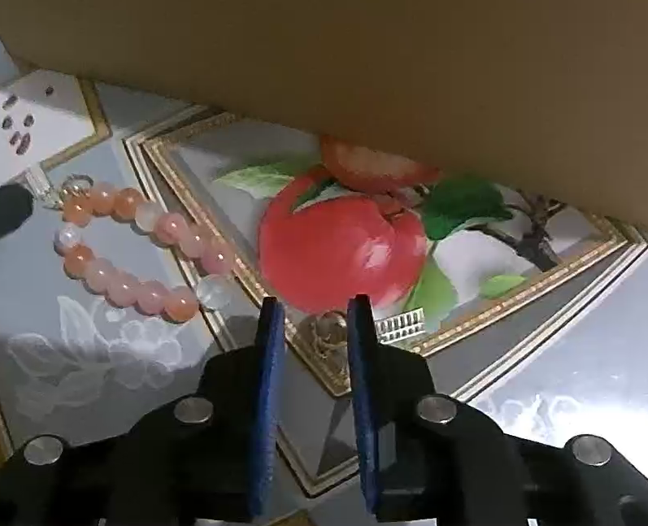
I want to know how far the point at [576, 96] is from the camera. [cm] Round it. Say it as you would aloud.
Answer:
Eleven centimetres.
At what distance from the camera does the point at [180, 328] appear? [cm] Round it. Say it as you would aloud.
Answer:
Fourteen centimetres.
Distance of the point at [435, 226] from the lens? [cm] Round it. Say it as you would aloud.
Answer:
Fifteen centimetres.
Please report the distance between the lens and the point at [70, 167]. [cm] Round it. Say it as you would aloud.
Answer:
Sixteen centimetres.
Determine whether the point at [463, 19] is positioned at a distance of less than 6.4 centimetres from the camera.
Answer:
No.
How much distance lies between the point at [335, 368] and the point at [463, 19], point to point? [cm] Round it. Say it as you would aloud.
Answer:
Ten centimetres.
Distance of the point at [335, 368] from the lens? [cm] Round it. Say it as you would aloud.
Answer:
Fourteen centimetres.
